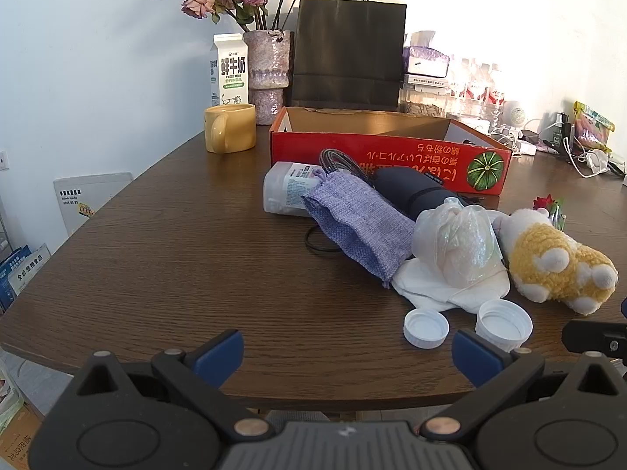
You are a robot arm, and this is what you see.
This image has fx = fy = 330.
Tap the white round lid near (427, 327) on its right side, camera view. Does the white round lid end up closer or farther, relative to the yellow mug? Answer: closer
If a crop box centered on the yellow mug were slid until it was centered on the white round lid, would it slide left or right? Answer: right
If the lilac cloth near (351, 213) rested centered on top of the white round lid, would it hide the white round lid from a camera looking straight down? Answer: yes
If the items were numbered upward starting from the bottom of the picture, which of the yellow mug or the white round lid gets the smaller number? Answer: the white round lid
